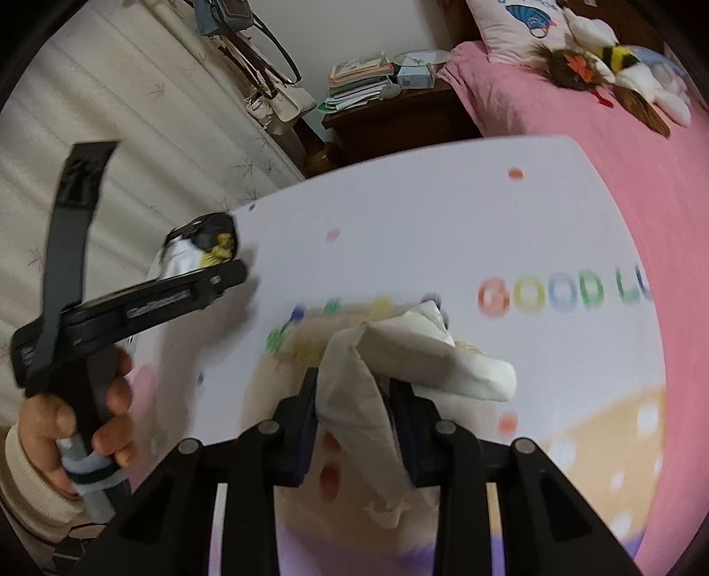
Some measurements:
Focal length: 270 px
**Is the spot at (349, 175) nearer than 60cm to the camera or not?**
yes

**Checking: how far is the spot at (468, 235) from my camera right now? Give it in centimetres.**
About 16cm.

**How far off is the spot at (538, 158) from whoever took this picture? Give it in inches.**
Around 6in.

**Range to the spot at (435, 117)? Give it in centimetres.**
That's 65cm.

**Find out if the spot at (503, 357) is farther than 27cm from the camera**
no

